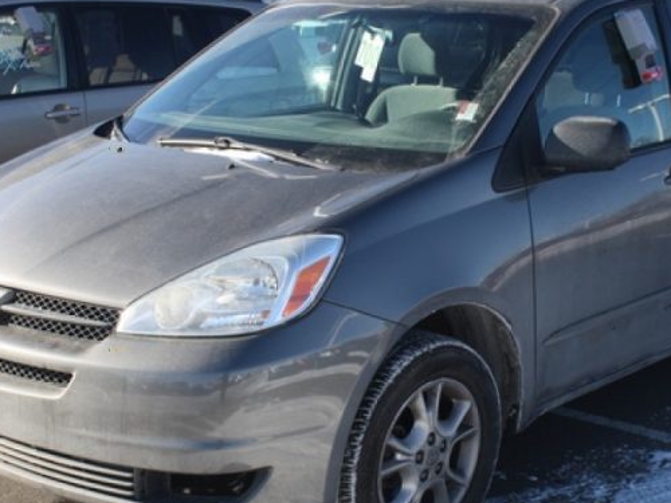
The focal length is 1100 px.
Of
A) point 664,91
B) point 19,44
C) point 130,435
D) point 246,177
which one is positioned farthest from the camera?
point 19,44

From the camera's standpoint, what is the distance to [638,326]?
4.31 m

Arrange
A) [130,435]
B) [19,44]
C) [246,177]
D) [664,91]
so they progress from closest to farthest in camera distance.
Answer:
[130,435] → [246,177] → [664,91] → [19,44]

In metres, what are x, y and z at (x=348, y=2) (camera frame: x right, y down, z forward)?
(0.05, -1.05, 4.69)

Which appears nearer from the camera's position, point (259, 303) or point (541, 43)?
point (259, 303)

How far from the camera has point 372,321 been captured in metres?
3.21

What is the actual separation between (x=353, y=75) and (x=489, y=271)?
120cm

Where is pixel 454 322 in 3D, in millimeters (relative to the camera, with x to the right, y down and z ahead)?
(394, 236, 3643)

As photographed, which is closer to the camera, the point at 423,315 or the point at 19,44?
the point at 423,315

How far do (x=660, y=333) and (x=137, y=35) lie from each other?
3.97 metres

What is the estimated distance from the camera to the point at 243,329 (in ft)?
10.1

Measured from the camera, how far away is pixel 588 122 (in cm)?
375

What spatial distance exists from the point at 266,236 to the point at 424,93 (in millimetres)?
1113

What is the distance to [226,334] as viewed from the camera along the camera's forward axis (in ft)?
10.0

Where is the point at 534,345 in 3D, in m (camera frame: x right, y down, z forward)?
(0.69, 0.33, 3.81)

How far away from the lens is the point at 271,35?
4.83m

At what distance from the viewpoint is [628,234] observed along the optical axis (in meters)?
4.13

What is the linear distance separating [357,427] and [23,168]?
6.03ft

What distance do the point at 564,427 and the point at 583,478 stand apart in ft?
1.87

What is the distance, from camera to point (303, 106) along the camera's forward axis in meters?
4.34

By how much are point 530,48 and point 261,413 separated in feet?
5.82

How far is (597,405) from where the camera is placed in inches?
199

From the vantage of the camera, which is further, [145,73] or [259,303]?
[145,73]
